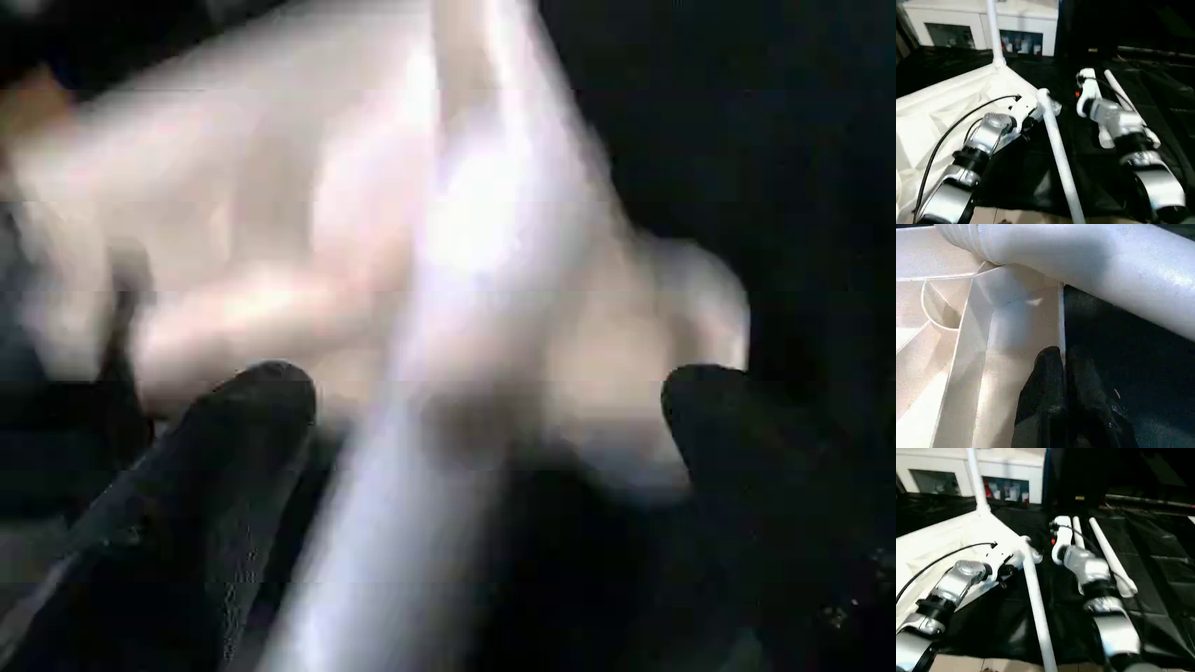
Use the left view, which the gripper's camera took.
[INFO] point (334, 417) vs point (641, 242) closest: point (334, 417)
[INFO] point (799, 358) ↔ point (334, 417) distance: 18.0 centimetres
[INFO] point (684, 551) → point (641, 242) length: 14.1 centimetres
